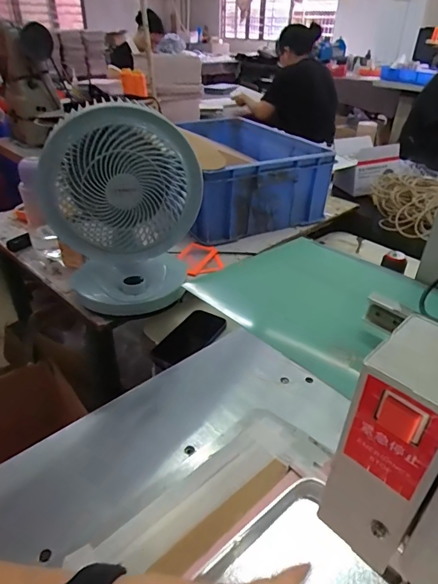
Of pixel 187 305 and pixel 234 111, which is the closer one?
pixel 187 305

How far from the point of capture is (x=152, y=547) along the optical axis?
33.1 centimetres

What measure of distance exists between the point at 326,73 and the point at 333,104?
0.150m

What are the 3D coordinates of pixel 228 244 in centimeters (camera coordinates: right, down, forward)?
(2.0, -10.5, 90.3)

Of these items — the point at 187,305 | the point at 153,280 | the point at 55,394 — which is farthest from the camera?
the point at 55,394

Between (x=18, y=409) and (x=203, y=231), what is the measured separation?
1.845 ft

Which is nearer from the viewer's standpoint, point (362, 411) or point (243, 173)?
point (362, 411)

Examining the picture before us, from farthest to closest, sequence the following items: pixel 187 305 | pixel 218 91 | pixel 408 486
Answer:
1. pixel 218 91
2. pixel 187 305
3. pixel 408 486

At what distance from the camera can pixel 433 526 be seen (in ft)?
0.571

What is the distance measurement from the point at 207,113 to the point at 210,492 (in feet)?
6.056

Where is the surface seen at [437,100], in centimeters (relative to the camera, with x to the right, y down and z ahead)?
(77.1, -67.6, 145.3)

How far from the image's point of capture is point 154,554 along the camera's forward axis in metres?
0.327

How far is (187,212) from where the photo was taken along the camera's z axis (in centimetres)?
62.3

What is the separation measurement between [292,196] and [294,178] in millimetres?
44

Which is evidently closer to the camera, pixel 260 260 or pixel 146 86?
pixel 260 260

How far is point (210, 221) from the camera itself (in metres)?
0.855

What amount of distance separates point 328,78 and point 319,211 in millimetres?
1439

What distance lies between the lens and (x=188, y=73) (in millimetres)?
1548

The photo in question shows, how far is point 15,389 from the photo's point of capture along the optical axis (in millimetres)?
870

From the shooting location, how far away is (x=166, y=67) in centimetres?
146.0

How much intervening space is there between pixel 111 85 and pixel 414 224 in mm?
1650

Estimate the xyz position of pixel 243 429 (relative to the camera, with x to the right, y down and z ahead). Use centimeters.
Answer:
(2.5, 14.3, 42.7)

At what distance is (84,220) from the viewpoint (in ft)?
2.206
